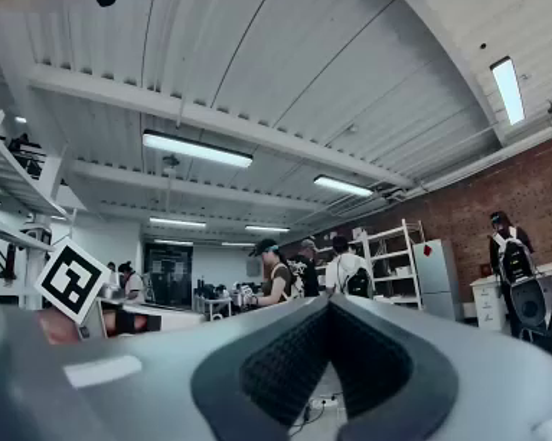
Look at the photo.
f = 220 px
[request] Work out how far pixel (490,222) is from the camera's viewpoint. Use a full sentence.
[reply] The estimated depth of pixel (490,222) from the camera is 2.373 m.
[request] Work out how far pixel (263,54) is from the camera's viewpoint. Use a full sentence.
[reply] The estimated depth of pixel (263,54) from the camera is 1.438 m.
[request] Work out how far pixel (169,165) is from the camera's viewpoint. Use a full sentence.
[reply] The estimated depth of pixel (169,165) from the camera is 2.475 m.
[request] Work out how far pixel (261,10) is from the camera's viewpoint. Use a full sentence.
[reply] The estimated depth of pixel (261,10) from the camera is 1.089 m.
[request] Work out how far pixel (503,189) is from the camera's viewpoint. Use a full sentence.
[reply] The estimated depth of pixel (503,189) from the camera is 2.163 m.
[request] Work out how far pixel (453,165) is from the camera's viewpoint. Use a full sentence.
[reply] The estimated depth of pixel (453,165) from the camera is 3.084 m.
